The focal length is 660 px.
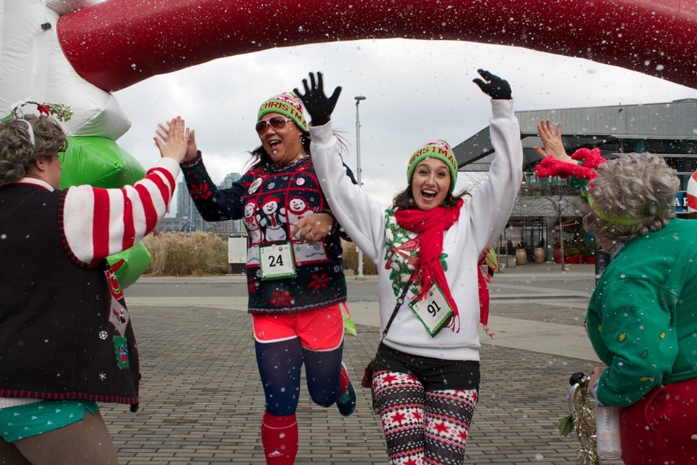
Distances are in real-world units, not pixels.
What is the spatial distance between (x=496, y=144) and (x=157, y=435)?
2.94 meters

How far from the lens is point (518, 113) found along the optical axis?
33.6 m

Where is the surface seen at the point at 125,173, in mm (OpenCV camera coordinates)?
(-1231, -326, 3625)

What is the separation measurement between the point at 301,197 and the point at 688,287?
180 cm

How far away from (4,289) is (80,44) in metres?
2.44

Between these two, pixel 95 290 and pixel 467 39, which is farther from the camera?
pixel 467 39

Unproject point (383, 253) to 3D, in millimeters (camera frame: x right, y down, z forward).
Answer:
(153, 93, 2857)

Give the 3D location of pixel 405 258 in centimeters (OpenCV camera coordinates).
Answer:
(24, 11, 275)

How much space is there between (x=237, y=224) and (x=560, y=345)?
6448 cm

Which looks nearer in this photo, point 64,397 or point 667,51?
point 64,397

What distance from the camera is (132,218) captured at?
2123 mm

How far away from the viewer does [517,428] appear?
4.40 meters

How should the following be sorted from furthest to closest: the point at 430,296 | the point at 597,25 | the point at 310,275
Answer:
the point at 597,25 > the point at 310,275 > the point at 430,296

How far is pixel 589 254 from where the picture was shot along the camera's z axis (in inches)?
1296

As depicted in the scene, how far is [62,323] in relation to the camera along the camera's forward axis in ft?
6.57

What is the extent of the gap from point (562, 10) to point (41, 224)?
10.7ft

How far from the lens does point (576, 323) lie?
992 centimetres

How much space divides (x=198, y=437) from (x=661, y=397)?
3041mm

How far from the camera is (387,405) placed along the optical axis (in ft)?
8.39

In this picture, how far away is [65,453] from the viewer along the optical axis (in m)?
2.00

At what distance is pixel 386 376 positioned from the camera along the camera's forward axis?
262cm

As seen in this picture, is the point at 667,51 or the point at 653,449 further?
the point at 667,51

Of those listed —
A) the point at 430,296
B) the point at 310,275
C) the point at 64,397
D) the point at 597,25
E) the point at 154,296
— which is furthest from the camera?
the point at 154,296
